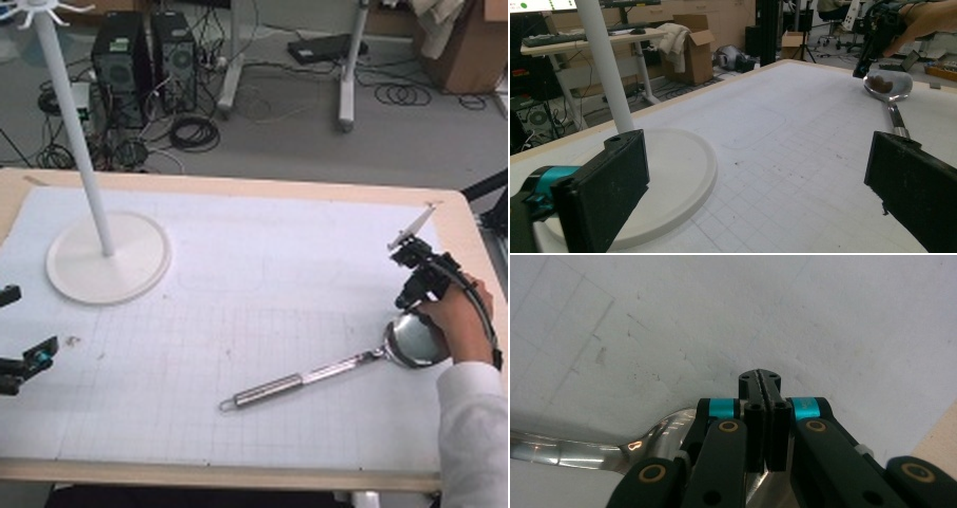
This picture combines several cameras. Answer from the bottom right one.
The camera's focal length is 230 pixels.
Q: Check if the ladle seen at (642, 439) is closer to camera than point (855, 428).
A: yes
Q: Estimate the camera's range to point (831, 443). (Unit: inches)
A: 2.5in
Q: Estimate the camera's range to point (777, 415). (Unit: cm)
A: 7.8cm
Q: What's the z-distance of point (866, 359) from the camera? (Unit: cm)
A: 13.9cm
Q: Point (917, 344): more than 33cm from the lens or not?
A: no
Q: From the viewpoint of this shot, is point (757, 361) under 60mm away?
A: no
